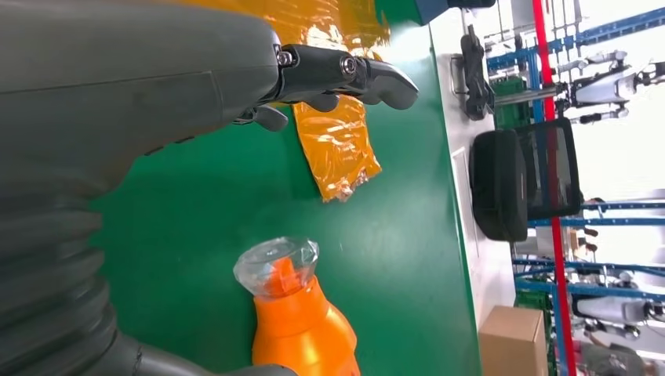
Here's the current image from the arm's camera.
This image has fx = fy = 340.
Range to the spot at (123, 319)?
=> 18.0 cm.
